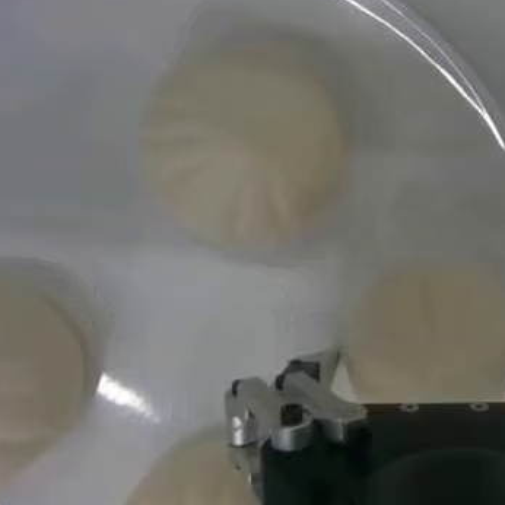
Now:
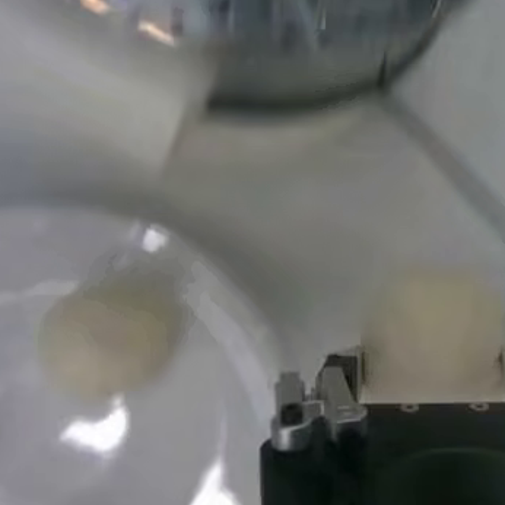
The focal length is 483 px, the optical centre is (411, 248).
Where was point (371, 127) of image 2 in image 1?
out of view
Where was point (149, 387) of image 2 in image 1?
[330, 238]
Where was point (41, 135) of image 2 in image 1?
out of view
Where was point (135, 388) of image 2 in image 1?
[311, 242]
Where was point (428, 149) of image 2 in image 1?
out of view
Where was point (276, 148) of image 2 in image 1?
out of view
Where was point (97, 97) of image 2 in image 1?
out of view
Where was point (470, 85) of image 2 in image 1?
out of view
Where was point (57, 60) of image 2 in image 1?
out of view
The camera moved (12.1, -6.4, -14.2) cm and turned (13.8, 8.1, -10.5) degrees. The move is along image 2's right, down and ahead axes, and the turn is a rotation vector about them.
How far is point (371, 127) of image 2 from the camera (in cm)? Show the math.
Same point in image 1: out of view, so can't triangulate
Estimated depth ≈ 44.5 cm
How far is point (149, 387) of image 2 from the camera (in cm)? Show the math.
Same point in image 1: (330, 238)
Lens distortion: small
With the camera's turn undone = (330, 238) rotated by (-13.8, -8.1, 10.5) degrees = (248, 335)
Disparity in x = 248 − 149 = 99 px
Pixels from centre = 248 − 411 = -163 px
Depth = (focal length × move right − pixels from centre × move ahead) / disparity = (483 × 12.1 − (-163) × (-14.2)) / 99 = (5844.3 − 2314.6) / 99 = 3529.7 / 99 = 35.7 cm
